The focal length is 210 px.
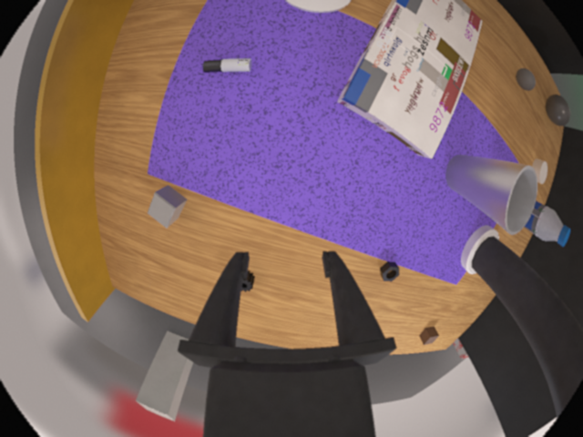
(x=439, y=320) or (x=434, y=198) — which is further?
(x=439, y=320)

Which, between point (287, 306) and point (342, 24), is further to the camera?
point (287, 306)

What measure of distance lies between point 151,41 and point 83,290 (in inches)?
15.83

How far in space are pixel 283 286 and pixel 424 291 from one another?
0.808 ft

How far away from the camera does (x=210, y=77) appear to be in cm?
17.5

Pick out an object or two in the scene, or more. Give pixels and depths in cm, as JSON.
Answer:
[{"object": "battery", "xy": [227, 65], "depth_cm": 15.9}, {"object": "gear", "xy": [248, 282], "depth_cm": 25.7}, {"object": "nut", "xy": [392, 274], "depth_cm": 26.8}, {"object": "box", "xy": [414, 70], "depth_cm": 14.1}, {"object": "cup", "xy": [496, 188], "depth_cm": 12.4}, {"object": "cube", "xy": [167, 206], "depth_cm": 20.1}]

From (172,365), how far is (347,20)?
101.13 inches

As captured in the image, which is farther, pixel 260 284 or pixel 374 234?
pixel 260 284

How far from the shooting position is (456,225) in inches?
9.57

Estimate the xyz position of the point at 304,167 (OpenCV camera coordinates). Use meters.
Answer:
(0.014, -0.055, 0.216)

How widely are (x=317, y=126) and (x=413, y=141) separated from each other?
0.328 ft

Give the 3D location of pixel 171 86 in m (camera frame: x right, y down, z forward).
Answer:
(-0.137, -0.152, 0.175)

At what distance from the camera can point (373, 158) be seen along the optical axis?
211 millimetres

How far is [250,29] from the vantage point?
0.152 metres

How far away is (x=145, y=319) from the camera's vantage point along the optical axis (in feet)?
5.926

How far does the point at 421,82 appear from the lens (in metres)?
0.146

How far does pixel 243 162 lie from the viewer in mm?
214

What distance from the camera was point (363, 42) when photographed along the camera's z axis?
156mm
